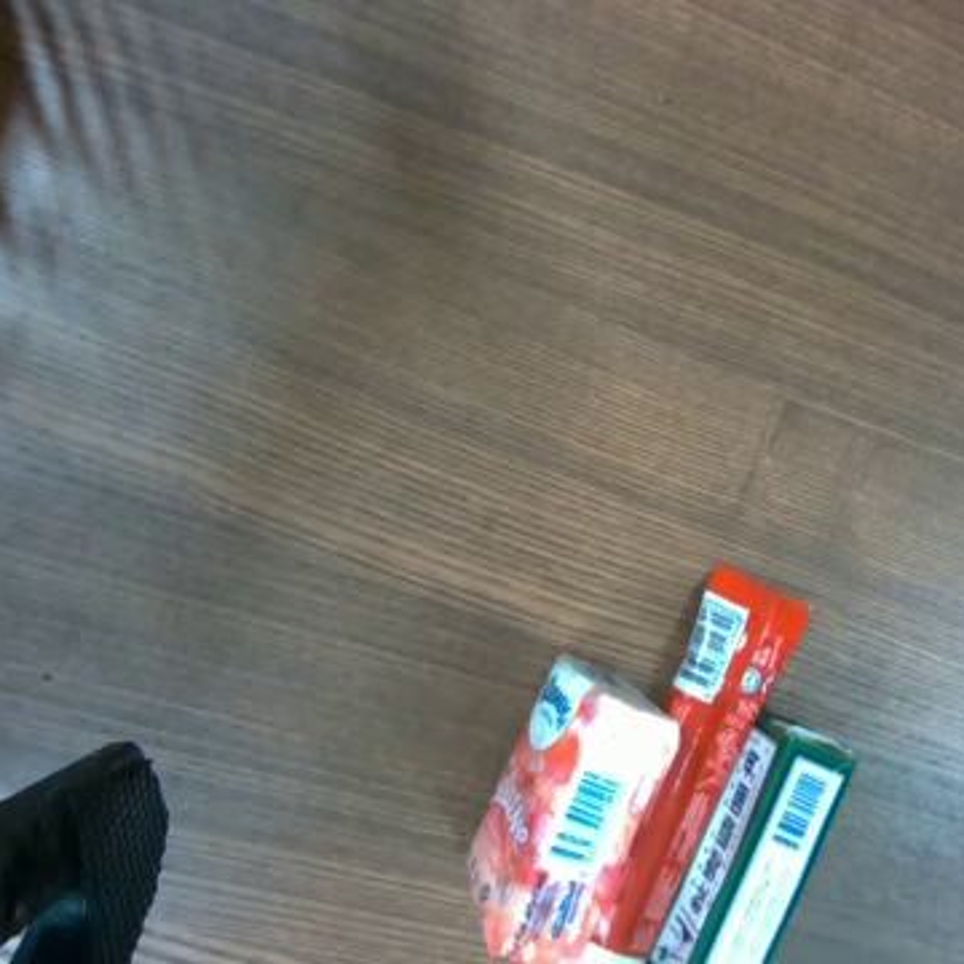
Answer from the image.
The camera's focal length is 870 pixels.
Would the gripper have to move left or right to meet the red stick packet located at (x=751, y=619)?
Right.
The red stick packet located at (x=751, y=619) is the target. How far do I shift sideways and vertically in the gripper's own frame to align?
Right by 5.0 cm, then down by 9.1 cm.
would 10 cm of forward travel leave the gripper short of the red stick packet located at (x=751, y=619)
Yes.
